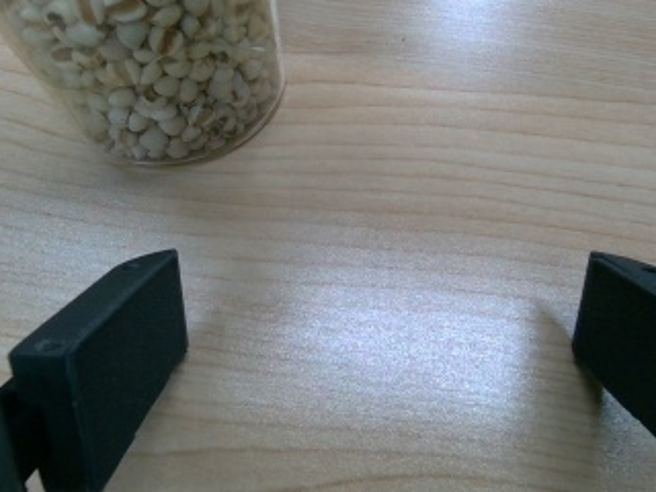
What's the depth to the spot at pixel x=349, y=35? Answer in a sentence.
The estimated depth of the spot at pixel x=349, y=35 from the camera is 14.8 centimetres.
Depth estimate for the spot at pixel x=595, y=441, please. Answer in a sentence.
The spot at pixel x=595, y=441 is at a depth of 8.9 centimetres.
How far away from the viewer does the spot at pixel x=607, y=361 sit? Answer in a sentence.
The spot at pixel x=607, y=361 lies at roughly 7.7 centimetres from the camera.
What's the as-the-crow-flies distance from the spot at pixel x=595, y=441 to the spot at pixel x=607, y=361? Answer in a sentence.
Going straight from the spot at pixel x=595, y=441 to the spot at pixel x=607, y=361 covers 2.4 centimetres.
